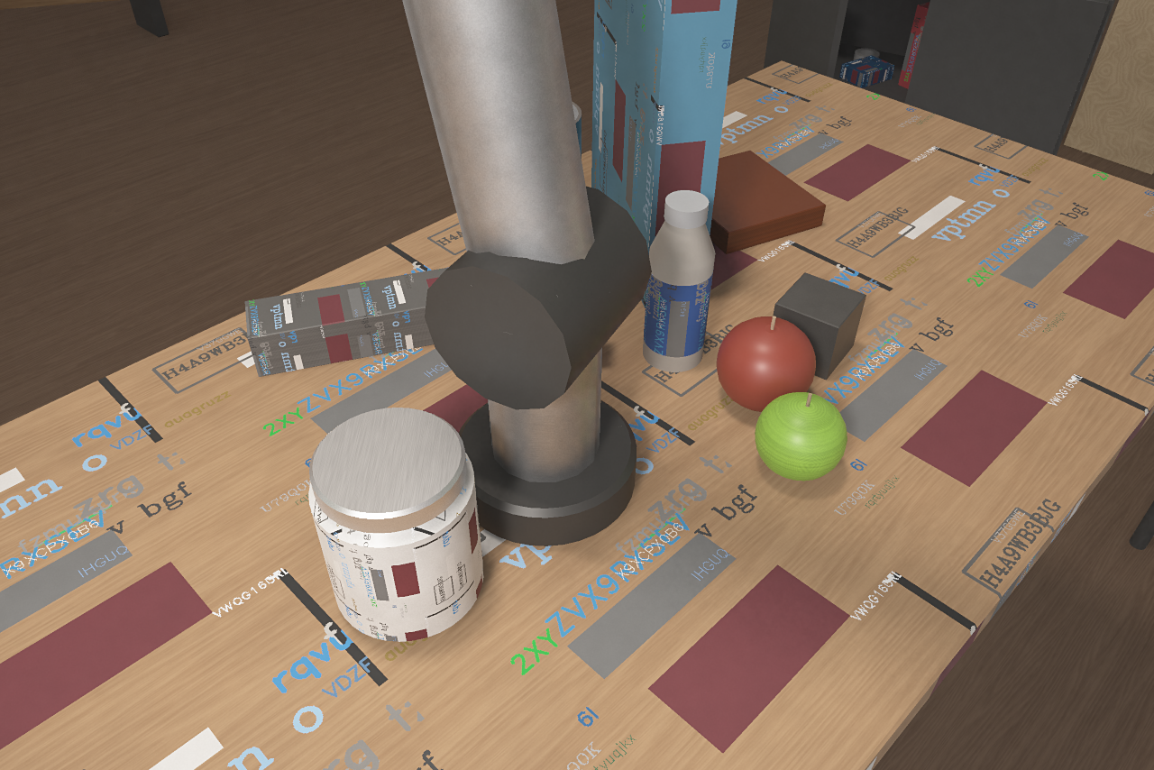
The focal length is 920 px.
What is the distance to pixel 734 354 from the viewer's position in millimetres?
646

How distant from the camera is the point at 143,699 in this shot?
503 mm

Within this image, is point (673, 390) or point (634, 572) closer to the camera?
point (634, 572)

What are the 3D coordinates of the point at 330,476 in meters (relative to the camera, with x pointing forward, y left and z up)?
(0.478, 0.127, -0.047)

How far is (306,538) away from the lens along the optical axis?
1.925 feet

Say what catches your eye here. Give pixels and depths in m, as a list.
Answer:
- jar (398, 522): 0.463 m
- box (339, 323): 0.694 m

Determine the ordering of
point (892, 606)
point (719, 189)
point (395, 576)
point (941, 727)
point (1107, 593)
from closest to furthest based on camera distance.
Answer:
1. point (395, 576)
2. point (892, 606)
3. point (719, 189)
4. point (941, 727)
5. point (1107, 593)

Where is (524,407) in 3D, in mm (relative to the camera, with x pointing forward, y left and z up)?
(512, 29, -12)

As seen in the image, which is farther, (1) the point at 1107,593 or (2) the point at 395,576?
(1) the point at 1107,593

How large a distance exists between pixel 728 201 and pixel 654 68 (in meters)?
0.231

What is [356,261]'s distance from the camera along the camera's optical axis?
822mm

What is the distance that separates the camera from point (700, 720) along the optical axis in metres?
0.495

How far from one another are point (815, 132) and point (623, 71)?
36.3cm

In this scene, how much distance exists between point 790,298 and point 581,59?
280.4cm

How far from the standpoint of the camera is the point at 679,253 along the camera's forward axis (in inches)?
25.40

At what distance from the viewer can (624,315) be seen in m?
0.530

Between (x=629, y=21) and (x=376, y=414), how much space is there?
375 millimetres

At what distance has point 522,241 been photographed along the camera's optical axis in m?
0.465
